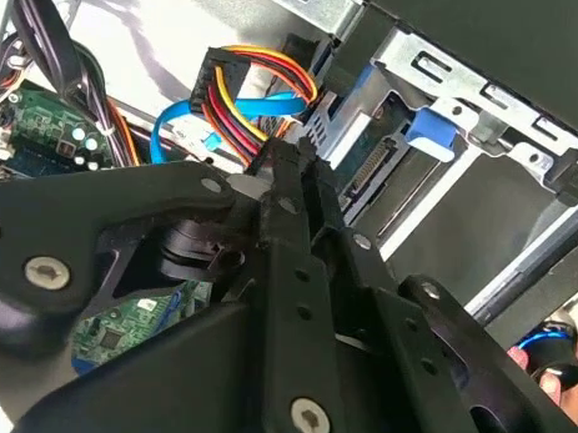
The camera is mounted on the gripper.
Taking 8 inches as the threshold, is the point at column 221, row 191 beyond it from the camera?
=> no
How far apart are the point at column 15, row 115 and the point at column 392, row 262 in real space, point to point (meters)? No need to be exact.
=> around 0.25 meters
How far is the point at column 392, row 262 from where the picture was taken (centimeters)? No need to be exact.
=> around 31 centimeters
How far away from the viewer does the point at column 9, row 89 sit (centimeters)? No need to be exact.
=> around 28 centimeters
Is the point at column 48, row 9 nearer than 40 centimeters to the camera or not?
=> yes
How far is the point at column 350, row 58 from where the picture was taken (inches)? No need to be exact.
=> around 6 inches
